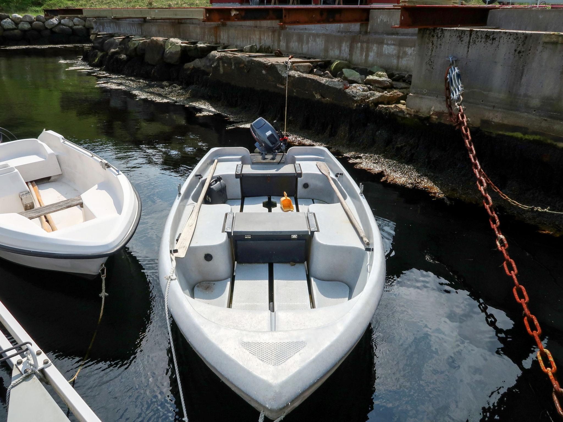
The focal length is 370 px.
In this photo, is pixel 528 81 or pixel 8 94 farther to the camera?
pixel 8 94

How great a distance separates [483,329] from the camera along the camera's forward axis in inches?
199

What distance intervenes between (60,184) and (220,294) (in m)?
5.21

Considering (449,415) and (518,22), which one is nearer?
(449,415)

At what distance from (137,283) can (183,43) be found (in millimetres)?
16972

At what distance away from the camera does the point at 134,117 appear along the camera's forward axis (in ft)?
50.6

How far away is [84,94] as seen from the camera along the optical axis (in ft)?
61.9

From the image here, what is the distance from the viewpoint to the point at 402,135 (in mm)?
10250

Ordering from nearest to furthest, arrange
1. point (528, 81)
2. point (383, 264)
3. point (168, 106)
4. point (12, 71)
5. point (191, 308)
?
point (191, 308) → point (383, 264) → point (528, 81) → point (168, 106) → point (12, 71)

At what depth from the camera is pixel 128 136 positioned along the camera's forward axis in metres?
13.2

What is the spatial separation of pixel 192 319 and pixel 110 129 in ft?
41.5

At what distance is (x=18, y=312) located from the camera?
207 inches

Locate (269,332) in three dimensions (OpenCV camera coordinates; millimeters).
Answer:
(-105, 1044, 3225)

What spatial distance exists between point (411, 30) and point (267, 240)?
957 cm

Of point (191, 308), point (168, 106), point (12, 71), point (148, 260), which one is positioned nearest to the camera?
point (191, 308)

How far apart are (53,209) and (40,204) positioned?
0.97m

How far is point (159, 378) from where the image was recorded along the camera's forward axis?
4.37 metres

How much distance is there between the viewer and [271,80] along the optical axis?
13688 mm

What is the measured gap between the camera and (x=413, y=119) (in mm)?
9930

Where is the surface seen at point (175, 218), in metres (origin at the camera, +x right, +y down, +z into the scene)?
(-1.41, 0.10, 4.95)

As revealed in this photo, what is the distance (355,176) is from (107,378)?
7.16 m

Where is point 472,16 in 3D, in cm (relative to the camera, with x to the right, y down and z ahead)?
(468, -478, 917)
